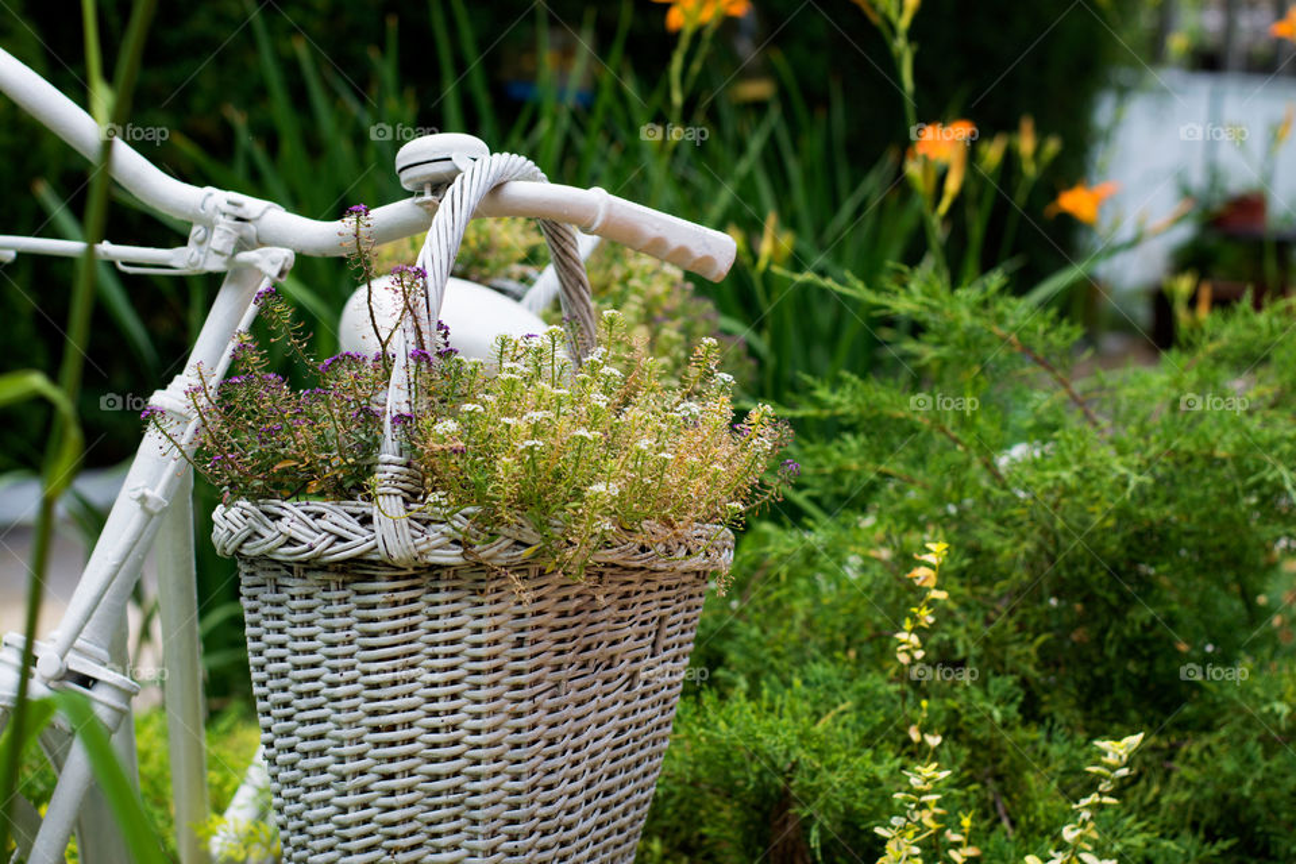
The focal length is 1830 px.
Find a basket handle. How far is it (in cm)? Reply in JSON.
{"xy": [427, 319], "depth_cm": 111.9}
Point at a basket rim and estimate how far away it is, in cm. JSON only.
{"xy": [443, 540], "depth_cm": 109.0}
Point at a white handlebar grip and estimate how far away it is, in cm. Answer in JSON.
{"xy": [663, 235], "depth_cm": 126.9}
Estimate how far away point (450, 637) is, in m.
1.121
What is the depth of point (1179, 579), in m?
1.688
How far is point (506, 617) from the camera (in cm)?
112.8
